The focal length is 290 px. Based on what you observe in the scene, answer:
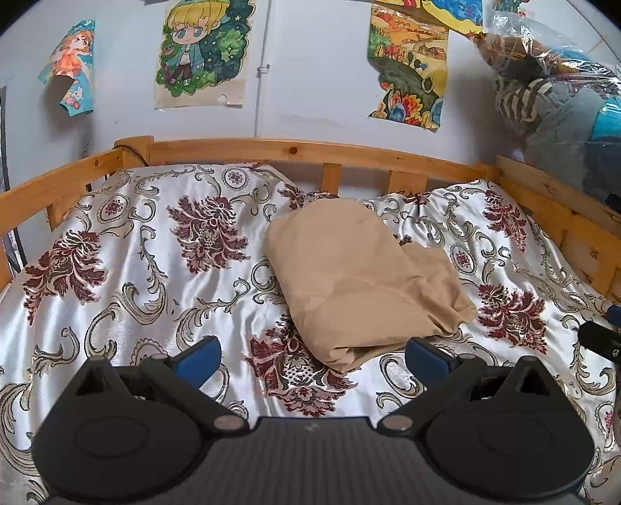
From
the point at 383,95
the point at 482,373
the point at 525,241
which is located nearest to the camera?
the point at 482,373

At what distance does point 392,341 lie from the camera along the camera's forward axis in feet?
1.100

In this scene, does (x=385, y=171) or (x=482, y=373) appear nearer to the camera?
(x=482, y=373)

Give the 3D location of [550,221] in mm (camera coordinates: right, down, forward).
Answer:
(629, -125, 559)

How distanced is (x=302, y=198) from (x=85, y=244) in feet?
1.680

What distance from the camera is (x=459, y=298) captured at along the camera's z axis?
44.1cm

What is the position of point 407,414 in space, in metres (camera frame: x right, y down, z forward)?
(0.024, 0.036, 0.063)

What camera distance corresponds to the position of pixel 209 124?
686mm

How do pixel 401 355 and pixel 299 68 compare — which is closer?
pixel 401 355

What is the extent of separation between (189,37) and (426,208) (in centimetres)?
80.4

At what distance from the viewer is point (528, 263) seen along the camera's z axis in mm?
543

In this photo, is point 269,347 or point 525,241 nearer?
point 269,347

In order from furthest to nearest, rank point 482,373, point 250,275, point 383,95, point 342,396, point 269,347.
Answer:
point 383,95 > point 250,275 > point 269,347 > point 342,396 > point 482,373

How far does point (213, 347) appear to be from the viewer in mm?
126

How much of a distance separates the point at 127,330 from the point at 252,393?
155 mm

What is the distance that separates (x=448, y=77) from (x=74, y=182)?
3.367ft

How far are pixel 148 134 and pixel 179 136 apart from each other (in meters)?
0.101

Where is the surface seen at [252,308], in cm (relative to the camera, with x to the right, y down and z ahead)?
(-8.9, 5.9, 41.9)

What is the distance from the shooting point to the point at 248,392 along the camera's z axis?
288mm

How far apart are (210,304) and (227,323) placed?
0.156 ft

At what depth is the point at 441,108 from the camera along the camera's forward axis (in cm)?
72.9

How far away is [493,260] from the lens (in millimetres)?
534

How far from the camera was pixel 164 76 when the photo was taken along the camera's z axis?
588 millimetres
